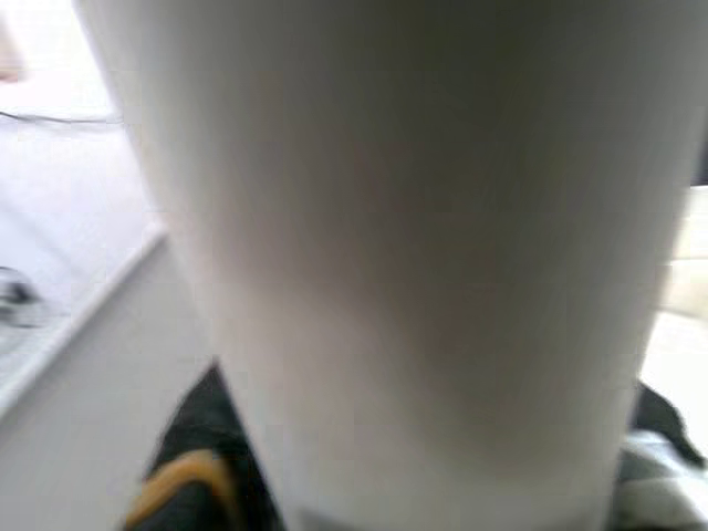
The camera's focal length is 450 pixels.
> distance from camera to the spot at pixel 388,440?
That's 5.3 centimetres.
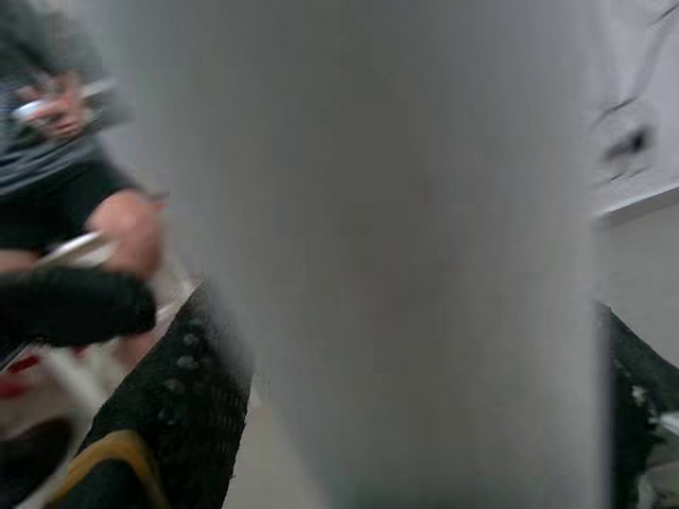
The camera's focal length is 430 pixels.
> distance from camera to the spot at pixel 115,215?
That's 84.4 centimetres.
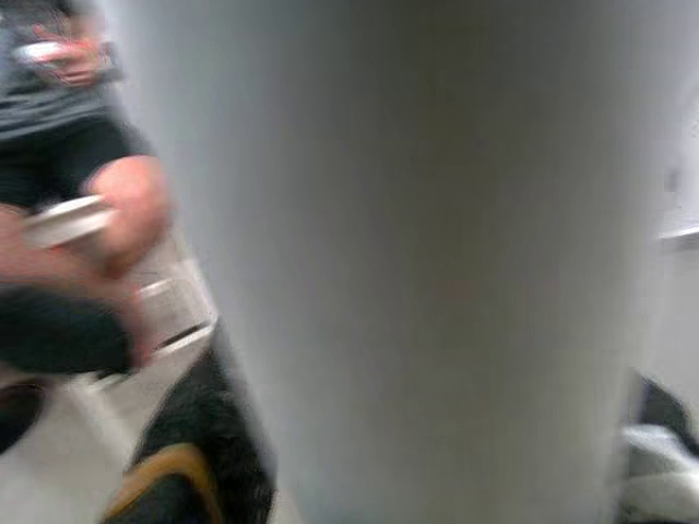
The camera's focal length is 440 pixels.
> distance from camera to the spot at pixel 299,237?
That's 4.2 centimetres.
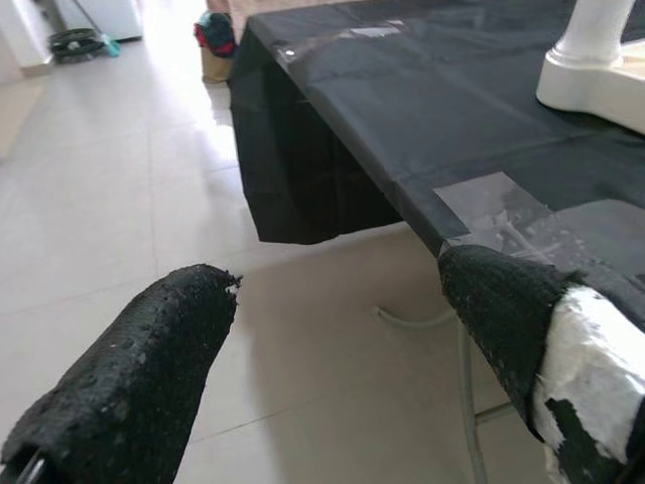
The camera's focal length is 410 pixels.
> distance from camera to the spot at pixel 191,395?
That's 7.7 centimetres.
